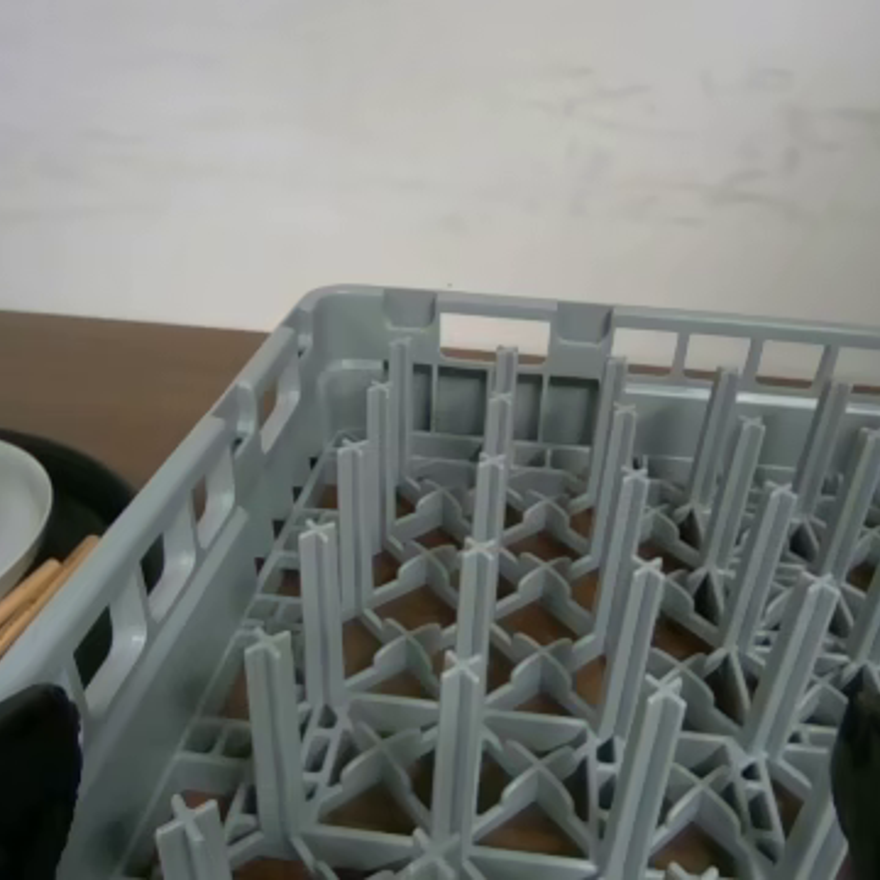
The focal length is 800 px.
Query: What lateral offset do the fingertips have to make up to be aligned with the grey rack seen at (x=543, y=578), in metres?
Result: right 0.038
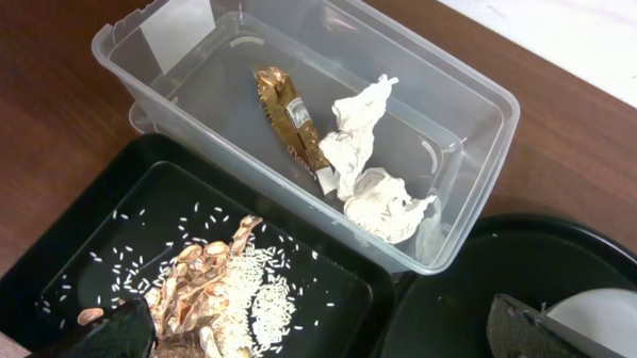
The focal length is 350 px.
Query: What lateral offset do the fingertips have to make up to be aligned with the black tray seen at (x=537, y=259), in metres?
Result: right 0.227
